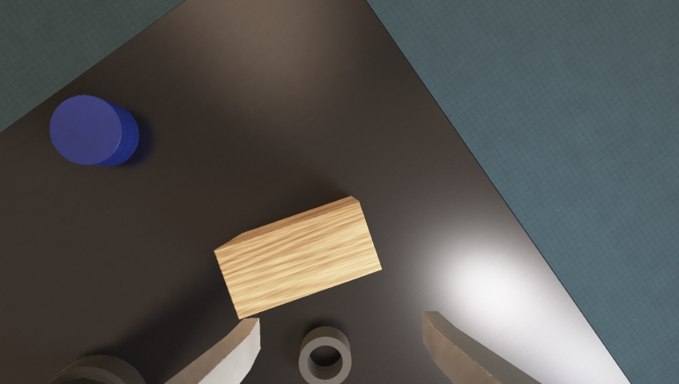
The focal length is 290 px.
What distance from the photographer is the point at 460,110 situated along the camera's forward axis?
89.5cm

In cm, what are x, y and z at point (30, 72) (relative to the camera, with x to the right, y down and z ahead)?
(-89.0, -34.5, 84.2)

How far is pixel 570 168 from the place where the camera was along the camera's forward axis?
91.6 cm

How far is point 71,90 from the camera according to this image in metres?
0.264

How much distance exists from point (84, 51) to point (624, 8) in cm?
163.0

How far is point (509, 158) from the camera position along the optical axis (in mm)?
907

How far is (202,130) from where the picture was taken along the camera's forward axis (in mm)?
270

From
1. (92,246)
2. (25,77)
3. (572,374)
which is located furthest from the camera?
(25,77)

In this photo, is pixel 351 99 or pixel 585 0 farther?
pixel 585 0

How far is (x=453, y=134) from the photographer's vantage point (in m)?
0.280

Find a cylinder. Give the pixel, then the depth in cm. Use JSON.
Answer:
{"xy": [94, 131], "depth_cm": 24.4}

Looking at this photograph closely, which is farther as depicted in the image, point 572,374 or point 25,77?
point 25,77

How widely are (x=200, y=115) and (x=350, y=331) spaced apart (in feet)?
0.816

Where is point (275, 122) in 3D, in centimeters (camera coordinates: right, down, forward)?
(-6.0, -6.5, 27.3)

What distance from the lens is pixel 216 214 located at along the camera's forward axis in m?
0.274

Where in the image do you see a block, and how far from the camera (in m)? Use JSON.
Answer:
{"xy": [297, 257], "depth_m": 0.208}

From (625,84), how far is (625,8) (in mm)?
232

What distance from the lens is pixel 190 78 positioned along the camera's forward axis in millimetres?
268

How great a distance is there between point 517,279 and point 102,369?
39.2cm
